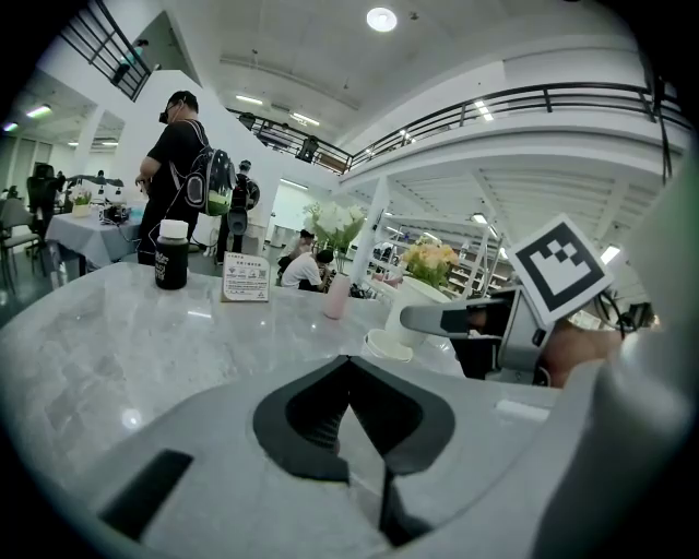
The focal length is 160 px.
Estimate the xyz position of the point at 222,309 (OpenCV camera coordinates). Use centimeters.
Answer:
(-27.9, 7.5, 30.3)

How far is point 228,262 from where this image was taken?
336 millimetres

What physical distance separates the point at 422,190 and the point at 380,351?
399.1 centimetres

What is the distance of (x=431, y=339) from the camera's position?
503mm

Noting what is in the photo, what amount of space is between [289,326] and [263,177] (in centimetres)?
348.5

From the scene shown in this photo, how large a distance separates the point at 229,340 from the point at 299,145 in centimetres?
554.1

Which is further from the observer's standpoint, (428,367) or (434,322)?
(428,367)

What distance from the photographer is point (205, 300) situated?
0.997 feet

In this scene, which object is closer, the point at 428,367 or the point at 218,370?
the point at 218,370

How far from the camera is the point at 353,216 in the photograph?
0.359 meters

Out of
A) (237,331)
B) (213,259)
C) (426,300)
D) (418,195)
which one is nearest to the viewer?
(426,300)

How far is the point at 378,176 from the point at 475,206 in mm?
2122

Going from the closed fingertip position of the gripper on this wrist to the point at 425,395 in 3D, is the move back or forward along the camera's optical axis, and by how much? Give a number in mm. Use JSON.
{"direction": "back", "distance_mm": 53}

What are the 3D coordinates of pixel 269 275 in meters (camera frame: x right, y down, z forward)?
(-0.214, 0.001, 0.410)

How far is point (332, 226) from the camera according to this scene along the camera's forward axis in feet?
1.159

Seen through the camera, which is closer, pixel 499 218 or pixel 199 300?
pixel 199 300

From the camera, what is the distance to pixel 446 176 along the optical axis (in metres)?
2.122

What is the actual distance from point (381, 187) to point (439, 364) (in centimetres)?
319.6

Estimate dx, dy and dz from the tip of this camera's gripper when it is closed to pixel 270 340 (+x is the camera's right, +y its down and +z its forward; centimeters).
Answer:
(-15.8, 6.9, 17.1)

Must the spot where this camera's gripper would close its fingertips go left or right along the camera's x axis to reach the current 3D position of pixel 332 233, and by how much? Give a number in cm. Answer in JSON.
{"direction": "left", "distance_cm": 4.8}

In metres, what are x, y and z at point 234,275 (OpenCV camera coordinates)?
(-0.276, 0.001, 0.346)

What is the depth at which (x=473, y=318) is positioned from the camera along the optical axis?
0.118 meters

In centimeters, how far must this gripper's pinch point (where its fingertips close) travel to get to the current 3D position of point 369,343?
12.3

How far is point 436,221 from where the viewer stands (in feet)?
6.628

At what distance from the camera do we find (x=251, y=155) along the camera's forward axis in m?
2.444

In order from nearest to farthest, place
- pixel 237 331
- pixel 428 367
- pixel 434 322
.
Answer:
1. pixel 434 322
2. pixel 237 331
3. pixel 428 367

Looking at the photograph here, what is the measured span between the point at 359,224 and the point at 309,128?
611.3cm
